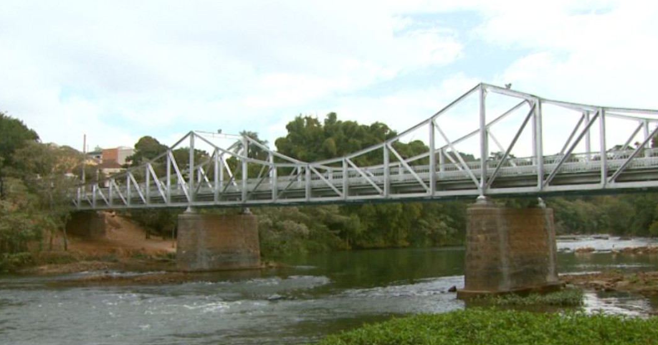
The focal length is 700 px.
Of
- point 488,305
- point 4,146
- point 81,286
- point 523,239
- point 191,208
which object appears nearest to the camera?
point 488,305

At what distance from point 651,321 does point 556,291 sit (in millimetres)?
18555

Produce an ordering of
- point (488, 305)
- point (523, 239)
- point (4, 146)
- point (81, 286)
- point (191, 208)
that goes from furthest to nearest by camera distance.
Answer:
point (4, 146), point (191, 208), point (81, 286), point (523, 239), point (488, 305)

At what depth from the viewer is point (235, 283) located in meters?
49.0

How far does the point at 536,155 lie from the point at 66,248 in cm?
4913

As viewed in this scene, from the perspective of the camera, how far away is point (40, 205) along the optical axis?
66810 mm

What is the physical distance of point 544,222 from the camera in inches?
1583

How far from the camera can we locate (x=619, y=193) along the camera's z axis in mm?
38278

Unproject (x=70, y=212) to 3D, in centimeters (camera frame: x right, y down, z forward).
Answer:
(-2723, 416, 7375)

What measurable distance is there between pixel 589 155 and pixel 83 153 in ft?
190

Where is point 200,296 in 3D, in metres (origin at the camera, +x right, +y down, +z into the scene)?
(-7.55, 7.26, 41.06)

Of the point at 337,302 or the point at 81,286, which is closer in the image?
the point at 337,302

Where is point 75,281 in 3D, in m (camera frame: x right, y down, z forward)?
(-17.78, 7.68, 49.26)

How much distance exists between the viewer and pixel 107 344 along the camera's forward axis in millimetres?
24975

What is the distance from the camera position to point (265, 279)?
52079mm

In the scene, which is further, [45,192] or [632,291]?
[45,192]

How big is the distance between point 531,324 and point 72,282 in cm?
3801

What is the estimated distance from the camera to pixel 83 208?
7580 centimetres

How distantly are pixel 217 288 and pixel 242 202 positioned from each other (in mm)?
15815

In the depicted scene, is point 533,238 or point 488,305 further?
point 533,238

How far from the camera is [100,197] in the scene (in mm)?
80224

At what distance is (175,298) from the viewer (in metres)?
39.6

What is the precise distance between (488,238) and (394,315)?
29.7 feet
